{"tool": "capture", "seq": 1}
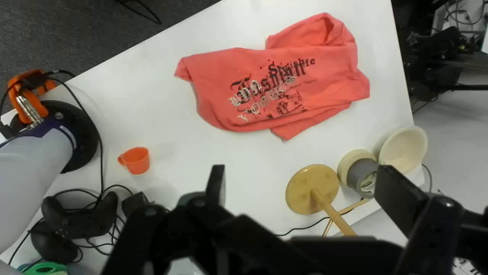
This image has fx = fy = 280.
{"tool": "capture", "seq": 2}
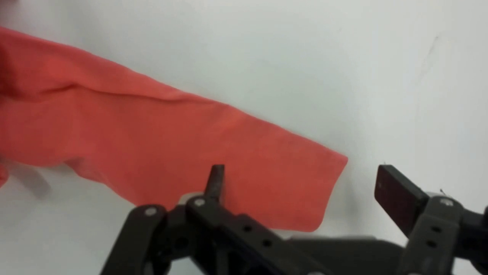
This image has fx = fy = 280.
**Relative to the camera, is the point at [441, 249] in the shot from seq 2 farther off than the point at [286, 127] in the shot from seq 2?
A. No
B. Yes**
A. No

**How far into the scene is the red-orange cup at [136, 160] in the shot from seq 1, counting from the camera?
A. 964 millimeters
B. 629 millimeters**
B. 629 millimeters

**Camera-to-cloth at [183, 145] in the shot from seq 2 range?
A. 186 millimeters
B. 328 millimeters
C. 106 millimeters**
A. 186 millimeters

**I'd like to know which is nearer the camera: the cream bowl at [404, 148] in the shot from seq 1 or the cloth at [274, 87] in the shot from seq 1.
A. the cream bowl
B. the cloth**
B. the cloth

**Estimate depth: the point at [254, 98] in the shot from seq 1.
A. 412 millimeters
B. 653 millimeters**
B. 653 millimeters

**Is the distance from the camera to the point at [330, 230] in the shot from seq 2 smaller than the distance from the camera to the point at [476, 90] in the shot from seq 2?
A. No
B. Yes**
A. No

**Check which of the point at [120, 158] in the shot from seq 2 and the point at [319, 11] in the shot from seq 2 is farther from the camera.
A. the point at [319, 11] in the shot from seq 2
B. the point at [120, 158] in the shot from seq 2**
B. the point at [120, 158] in the shot from seq 2

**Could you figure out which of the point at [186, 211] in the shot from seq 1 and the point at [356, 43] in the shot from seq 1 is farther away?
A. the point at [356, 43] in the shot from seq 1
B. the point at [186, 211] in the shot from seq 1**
A. the point at [356, 43] in the shot from seq 1

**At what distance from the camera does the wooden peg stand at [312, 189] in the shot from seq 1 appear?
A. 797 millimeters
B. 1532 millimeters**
A. 797 millimeters

